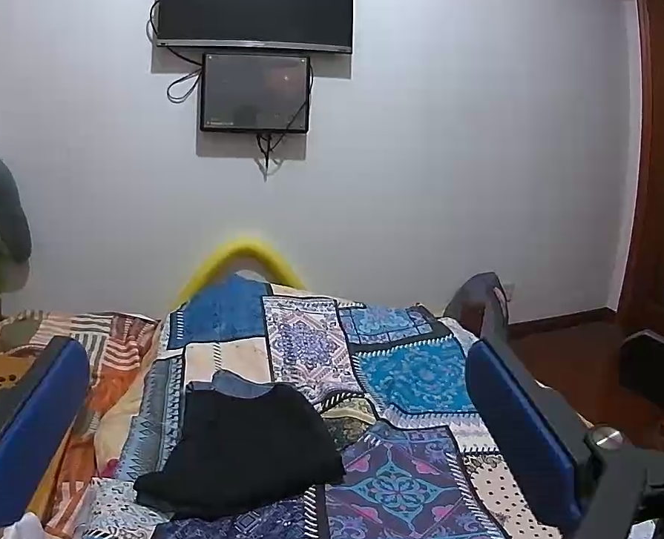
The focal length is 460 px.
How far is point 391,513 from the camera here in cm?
47.3

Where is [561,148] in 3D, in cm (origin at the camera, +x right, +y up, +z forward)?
(115.6, 55.8, 200.9)

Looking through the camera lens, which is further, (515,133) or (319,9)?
(515,133)

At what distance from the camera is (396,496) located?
0.51 m

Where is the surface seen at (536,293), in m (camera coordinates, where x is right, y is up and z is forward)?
(1.068, -0.147, 2.221)

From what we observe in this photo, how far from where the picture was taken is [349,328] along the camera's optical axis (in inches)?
39.18

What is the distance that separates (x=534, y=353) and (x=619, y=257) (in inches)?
34.25

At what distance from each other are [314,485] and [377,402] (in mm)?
259

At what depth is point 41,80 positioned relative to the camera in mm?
1337

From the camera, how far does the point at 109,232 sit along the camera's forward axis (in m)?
1.58

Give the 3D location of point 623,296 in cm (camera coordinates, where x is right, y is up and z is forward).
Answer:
(172.3, -21.4, 229.2)

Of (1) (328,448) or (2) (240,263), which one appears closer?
(1) (328,448)

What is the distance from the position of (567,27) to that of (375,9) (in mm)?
1072

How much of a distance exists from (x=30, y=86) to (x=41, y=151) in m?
0.26

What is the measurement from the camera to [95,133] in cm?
145.9

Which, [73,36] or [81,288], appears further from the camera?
[81,288]

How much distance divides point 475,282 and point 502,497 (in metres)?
1.51

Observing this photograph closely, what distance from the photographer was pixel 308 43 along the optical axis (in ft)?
4.92

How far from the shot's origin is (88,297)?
1626 millimetres

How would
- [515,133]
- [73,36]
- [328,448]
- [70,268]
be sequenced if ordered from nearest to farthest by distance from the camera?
[328,448]
[73,36]
[70,268]
[515,133]

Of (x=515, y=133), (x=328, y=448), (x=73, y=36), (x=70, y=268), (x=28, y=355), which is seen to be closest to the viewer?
(x=328, y=448)

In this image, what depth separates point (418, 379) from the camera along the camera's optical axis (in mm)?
816

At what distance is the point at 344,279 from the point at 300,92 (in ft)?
2.54
